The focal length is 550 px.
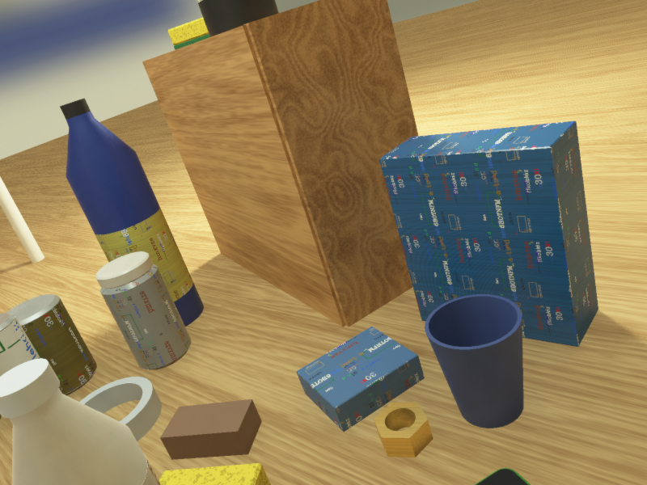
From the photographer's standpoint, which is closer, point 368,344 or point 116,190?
point 368,344

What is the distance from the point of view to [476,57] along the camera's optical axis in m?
2.016

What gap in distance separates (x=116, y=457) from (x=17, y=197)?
2.289 meters

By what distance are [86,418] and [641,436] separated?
35.8 cm

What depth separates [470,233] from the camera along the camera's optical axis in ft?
1.606

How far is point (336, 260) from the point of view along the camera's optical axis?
0.589 metres

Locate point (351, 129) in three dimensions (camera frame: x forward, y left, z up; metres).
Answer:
(0.567, -0.029, 0.117)

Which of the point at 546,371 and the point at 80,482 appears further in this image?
the point at 546,371

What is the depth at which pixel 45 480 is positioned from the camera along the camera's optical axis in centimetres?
27.2

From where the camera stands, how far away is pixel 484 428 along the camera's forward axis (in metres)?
0.426

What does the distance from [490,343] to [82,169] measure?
1.653 ft

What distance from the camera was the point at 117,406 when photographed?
0.607 metres

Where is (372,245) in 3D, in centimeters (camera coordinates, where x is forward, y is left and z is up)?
(61.0, -5.4, -0.3)

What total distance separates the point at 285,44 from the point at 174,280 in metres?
0.350

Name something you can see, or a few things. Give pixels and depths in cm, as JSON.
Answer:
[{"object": "cup", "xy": [484, 367], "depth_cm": 39.0}, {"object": "box", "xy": [360, 377], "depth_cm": 48.4}, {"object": "block", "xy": [212, 430], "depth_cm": 47.8}]

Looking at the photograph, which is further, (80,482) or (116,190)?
(116,190)

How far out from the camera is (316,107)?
0.542 meters

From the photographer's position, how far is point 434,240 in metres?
0.519
